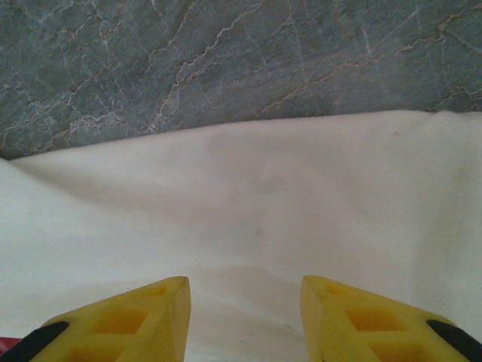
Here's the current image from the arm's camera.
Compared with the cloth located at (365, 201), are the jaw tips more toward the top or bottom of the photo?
The jaw tips are nearer the bottom of the photo than the cloth located at (365, 201).
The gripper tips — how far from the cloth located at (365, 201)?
That's about 6.2 cm.
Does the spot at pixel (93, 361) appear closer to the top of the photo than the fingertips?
No.
